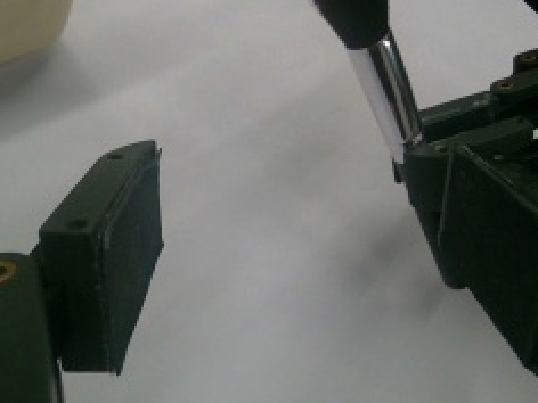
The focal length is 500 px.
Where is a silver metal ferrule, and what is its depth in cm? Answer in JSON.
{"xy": [379, 64], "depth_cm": 14.4}
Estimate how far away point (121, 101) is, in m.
0.22
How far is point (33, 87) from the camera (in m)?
0.20
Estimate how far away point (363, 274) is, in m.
0.23
